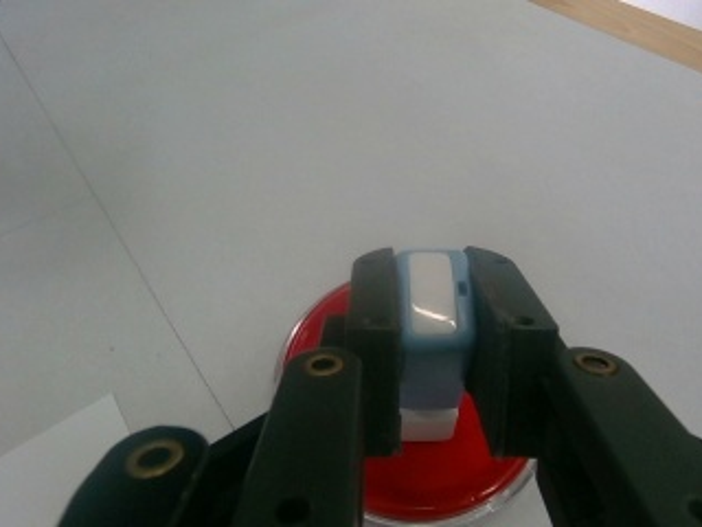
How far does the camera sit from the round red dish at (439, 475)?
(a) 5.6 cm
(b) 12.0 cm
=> b
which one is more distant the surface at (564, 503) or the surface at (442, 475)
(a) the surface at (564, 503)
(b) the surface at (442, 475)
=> b
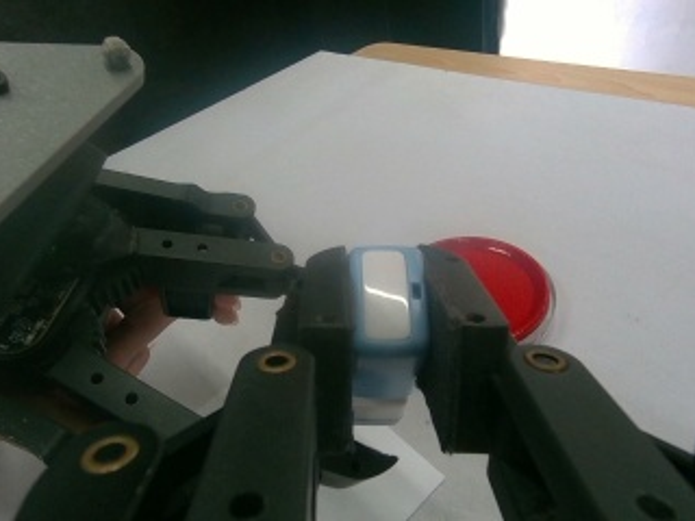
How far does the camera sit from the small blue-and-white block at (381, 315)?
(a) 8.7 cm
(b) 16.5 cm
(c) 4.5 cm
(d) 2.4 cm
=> a
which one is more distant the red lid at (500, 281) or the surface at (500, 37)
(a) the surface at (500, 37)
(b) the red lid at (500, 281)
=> a
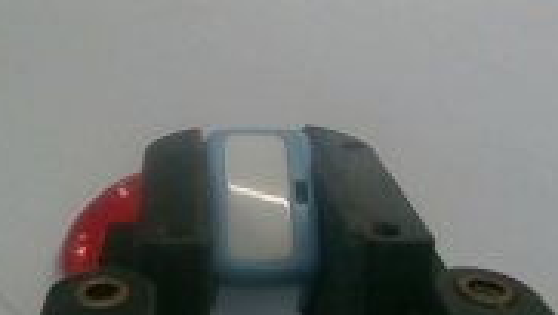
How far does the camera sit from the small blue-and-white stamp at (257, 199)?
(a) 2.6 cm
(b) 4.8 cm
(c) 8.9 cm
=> c
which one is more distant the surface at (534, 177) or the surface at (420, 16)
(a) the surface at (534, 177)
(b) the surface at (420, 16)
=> b
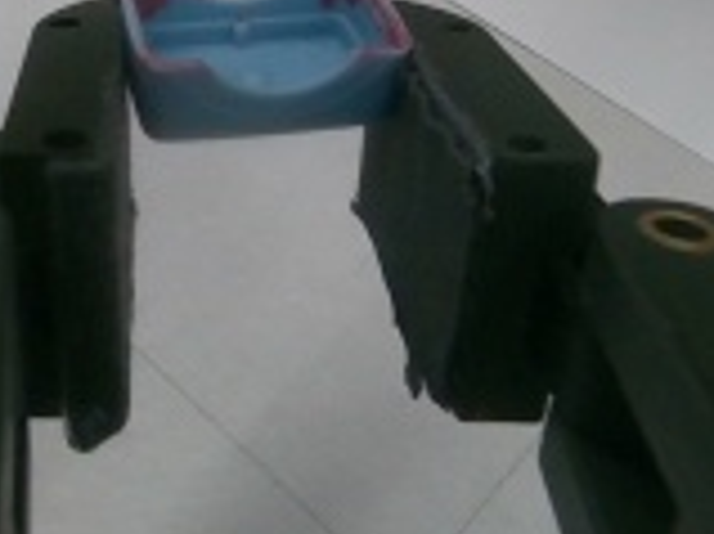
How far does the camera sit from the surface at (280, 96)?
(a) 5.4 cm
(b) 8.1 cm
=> b
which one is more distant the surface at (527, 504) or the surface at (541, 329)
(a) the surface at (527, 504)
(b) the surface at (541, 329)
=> a
